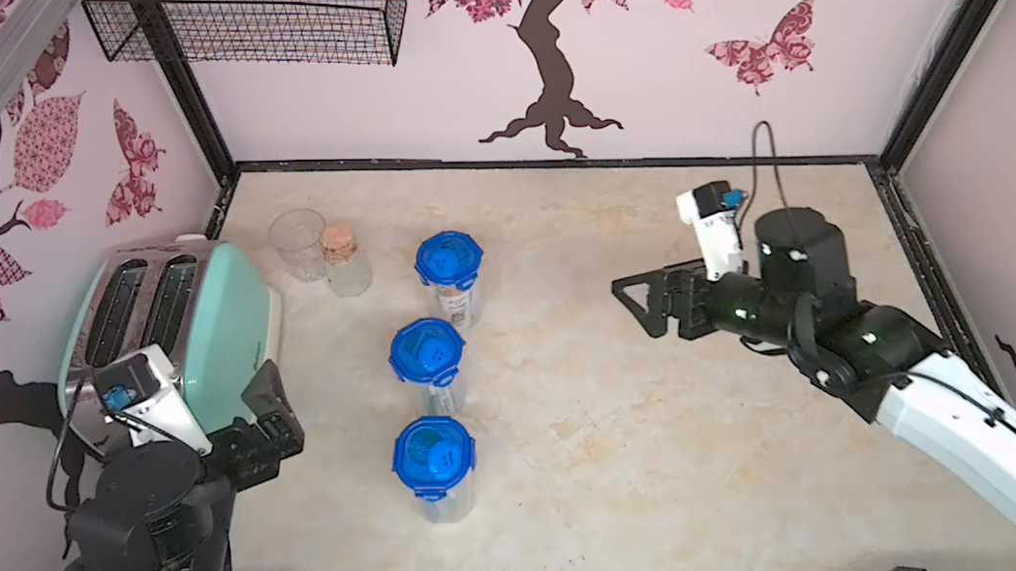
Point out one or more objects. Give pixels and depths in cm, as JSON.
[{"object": "small bottle cork lid", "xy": [339, 243], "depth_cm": 99.3}, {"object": "clear glass tumbler", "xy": [297, 234], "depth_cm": 108.8}, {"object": "far blue lid container", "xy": [451, 263], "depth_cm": 92.7}]
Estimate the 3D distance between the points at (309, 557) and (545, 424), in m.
0.327
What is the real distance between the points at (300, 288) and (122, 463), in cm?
65.6
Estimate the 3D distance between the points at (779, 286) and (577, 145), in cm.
70.6
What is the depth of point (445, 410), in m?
0.907
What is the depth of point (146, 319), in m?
0.816
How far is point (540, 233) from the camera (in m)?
1.145
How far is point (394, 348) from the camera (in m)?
0.846
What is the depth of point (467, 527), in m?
0.857
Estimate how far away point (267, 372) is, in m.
0.601
